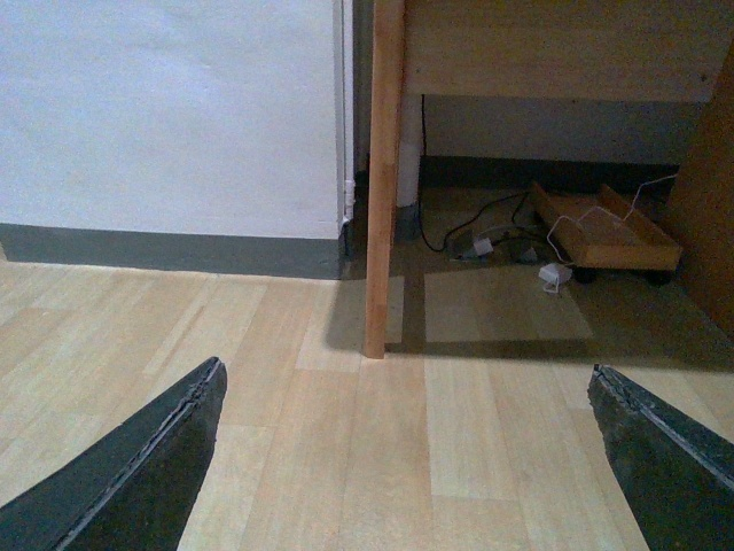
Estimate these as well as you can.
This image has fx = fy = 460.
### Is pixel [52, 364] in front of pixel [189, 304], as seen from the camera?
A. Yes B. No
A

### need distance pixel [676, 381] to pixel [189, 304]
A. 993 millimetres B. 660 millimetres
A

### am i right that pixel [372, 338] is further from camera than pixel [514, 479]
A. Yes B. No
A

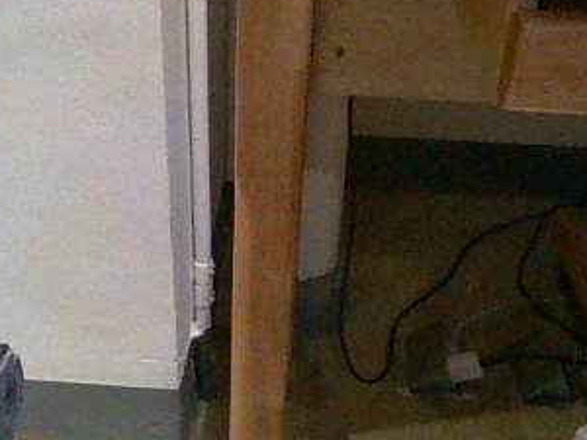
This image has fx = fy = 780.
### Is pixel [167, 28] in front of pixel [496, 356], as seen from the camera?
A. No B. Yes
B

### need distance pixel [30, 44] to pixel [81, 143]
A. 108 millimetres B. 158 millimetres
A

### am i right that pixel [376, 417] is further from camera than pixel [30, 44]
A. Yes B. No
A

